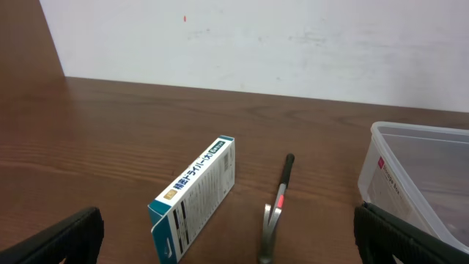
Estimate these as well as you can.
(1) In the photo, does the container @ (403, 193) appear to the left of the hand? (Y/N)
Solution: N
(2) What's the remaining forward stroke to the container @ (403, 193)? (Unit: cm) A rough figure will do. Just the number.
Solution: 10
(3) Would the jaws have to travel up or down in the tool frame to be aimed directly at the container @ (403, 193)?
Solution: down
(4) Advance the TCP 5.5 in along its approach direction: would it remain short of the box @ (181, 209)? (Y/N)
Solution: N
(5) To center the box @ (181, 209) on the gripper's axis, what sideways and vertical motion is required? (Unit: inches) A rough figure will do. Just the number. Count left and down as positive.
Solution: 2, 4
